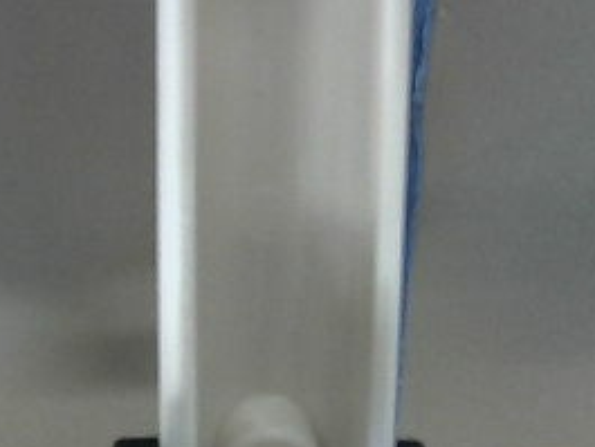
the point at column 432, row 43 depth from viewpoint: 0.195 metres.
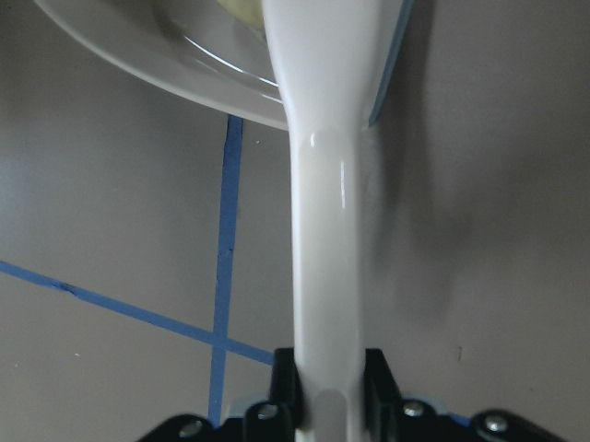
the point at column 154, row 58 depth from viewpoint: 0.203 metres.
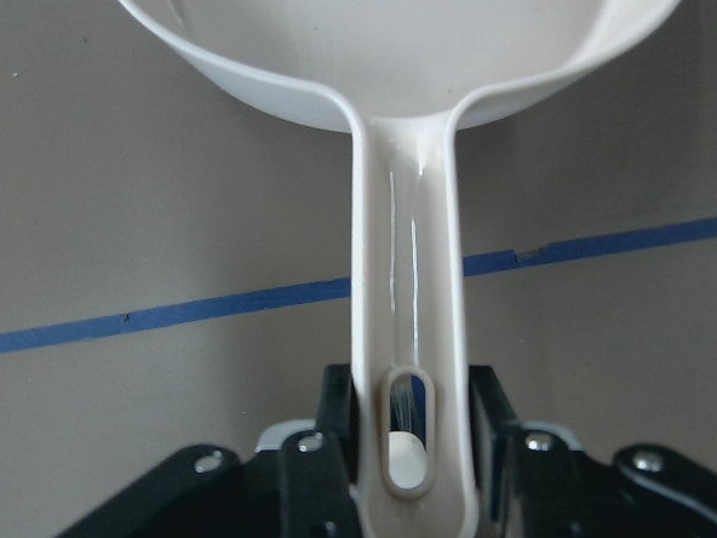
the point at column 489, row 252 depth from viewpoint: 0.272 metres.
